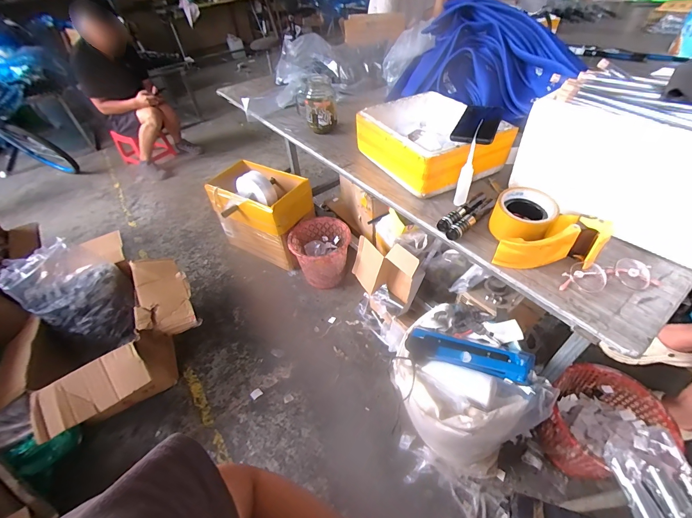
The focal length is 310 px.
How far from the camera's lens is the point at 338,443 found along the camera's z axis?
1.046 meters

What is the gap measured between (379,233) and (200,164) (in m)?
1.758

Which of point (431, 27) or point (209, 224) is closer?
point (431, 27)

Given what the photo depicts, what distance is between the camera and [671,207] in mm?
466

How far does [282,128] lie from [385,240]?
1.829 ft

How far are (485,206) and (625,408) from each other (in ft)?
2.731

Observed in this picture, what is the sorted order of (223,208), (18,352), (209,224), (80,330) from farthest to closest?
(209,224), (223,208), (80,330), (18,352)

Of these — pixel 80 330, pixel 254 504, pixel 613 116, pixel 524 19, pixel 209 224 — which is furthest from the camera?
pixel 209 224

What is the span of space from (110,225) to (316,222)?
1350 millimetres

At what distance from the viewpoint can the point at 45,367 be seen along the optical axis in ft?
3.730

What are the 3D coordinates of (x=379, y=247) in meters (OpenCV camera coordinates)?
(0.146, -0.051, 1.335)

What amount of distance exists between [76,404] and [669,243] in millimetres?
1409

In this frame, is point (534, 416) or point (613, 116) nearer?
point (613, 116)

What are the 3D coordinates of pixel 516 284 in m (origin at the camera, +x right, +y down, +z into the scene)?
(0.264, 0.040, 0.480)

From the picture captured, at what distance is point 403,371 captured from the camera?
820 mm

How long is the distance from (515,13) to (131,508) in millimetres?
1036

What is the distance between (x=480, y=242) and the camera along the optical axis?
1.761ft

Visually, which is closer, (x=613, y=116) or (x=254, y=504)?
(x=254, y=504)

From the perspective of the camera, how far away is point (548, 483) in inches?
36.44

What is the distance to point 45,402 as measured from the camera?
0.867 metres

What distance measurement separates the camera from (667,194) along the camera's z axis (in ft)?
1.527

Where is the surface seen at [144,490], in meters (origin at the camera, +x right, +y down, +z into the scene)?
(-0.123, 0.142, 0.189)

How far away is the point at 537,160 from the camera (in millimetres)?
566
